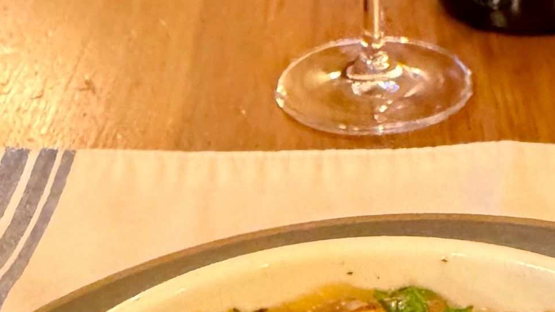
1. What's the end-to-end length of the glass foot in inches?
approx. 2.9 in
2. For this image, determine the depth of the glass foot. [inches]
approx. 24.7 in
